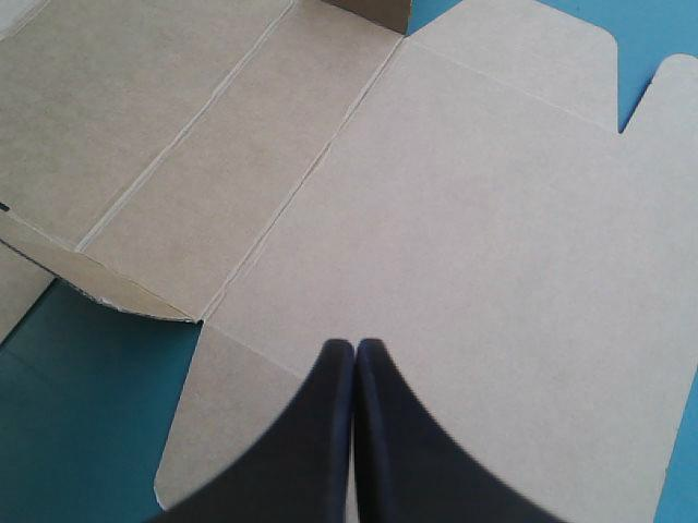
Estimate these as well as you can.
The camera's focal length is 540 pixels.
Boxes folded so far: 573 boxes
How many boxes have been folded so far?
573 boxes

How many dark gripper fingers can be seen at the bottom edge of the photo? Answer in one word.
Two

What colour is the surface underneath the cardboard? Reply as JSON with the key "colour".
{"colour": "blue"}

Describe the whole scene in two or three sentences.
A creased, opened-out piece of plain cardboard with flaps and fold lines fills most of the view. Blue shows around its edges, and a dark gripper reaches in from the bottom of the photo.

Camera-to-point at x=423, y=172 range? In centimetres, please. No need to be exact.
39

Range to the spot at pixel x=458, y=218? In centimetres, please. No need to be exact.
38

